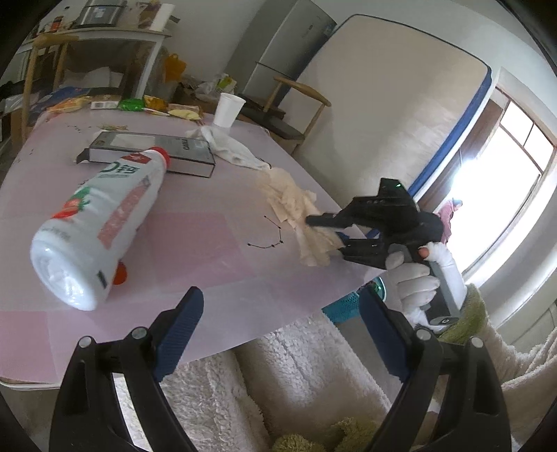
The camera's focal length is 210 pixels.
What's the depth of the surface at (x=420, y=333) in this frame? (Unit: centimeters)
6.6 cm
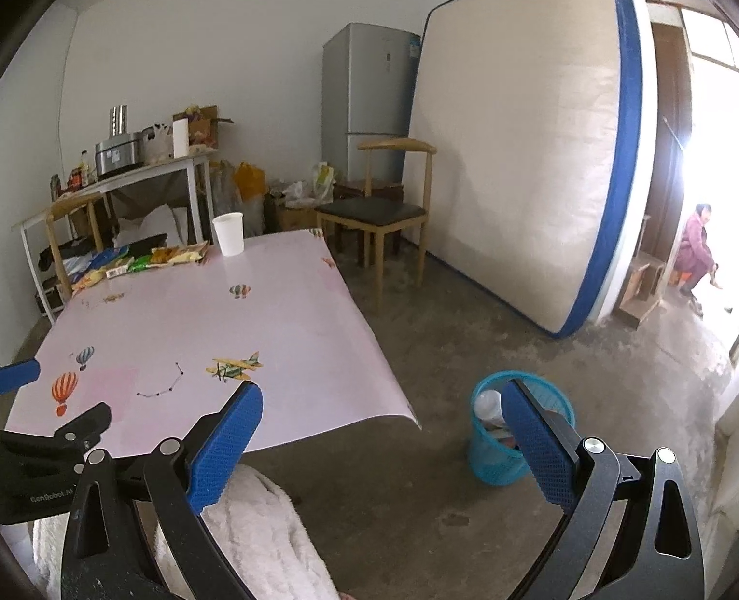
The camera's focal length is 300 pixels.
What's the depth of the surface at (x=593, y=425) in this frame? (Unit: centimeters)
68.5 cm
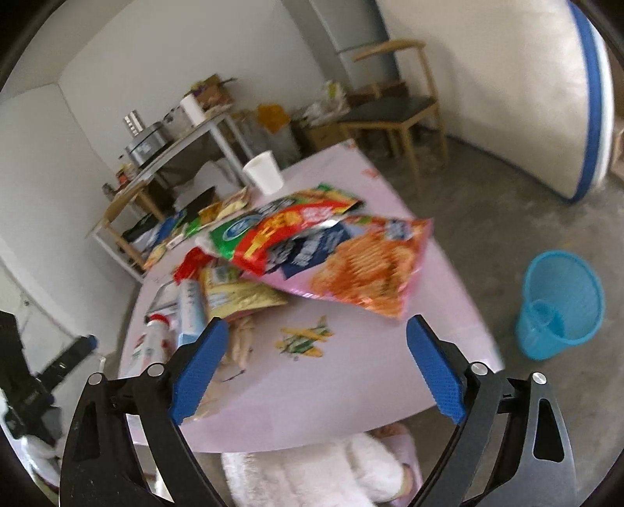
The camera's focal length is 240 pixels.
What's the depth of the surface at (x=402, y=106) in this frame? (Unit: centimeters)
86.2 cm
